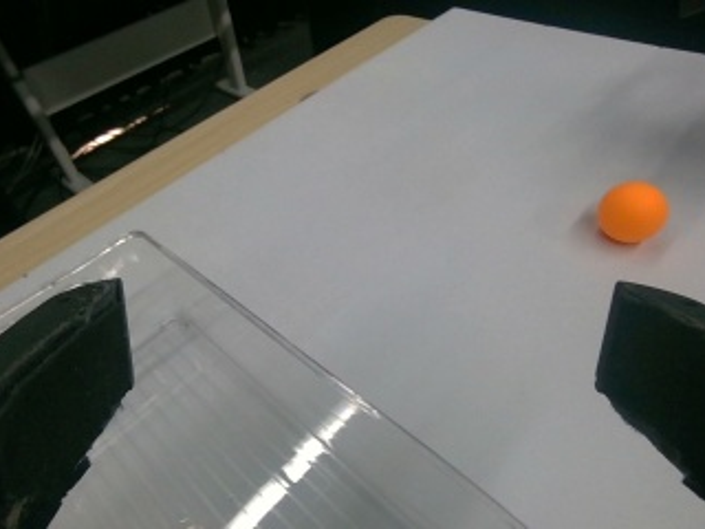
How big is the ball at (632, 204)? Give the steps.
True size ≈ 4.2 cm
Endpoints: (632, 181), (632, 245)
Size in pixels = 245 − 181 = 64 px
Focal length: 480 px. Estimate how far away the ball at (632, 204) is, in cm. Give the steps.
Distance from the camera = focal length × true size / size in pixels = 480 × 4.2 / 64 = 31.5 cm
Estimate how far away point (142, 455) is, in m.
0.263
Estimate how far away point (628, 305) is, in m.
0.079
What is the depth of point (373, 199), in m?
0.389
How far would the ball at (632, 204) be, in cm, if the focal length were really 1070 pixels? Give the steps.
Distance from the camera = focal length × true size / size in pixels = 1070 × 4.2 / 64 = 70.2 cm
